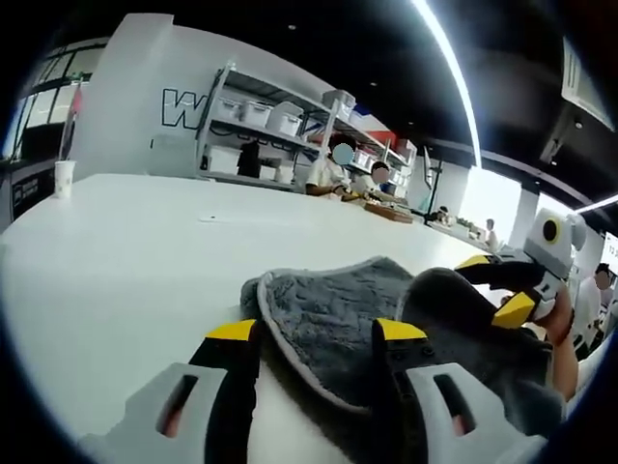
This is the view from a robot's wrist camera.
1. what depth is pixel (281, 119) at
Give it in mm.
2002
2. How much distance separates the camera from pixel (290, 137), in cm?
217.1
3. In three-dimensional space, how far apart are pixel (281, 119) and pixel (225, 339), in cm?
233.7
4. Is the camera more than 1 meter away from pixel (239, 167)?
yes
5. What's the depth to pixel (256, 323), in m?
0.101
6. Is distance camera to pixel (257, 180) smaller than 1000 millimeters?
no
